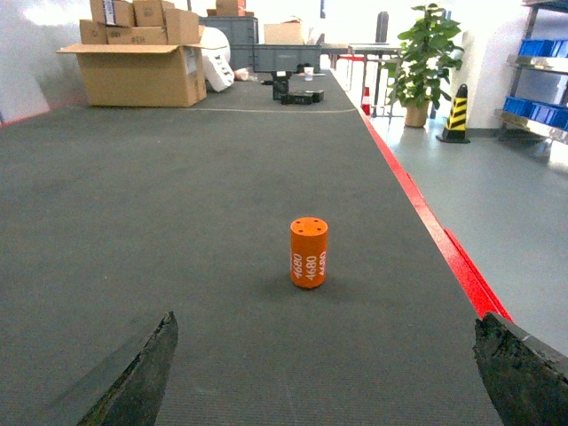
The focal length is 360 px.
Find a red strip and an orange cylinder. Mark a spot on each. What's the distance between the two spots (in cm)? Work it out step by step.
Red strip: pixel (485, 302), depth ≈ 42.1 cm
Orange cylinder: pixel (308, 231), depth ≈ 41.2 cm
Offset in the image plane ≈ 22.9 cm
Depth offset = 42.1 − 41.2 = 0.9 cm
Total distance = √(offset in the image plane² + depth offset²) = √(22.9² + 0.9²) = 22.9 cm
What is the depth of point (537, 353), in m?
0.077
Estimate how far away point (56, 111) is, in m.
1.459
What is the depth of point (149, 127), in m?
1.215
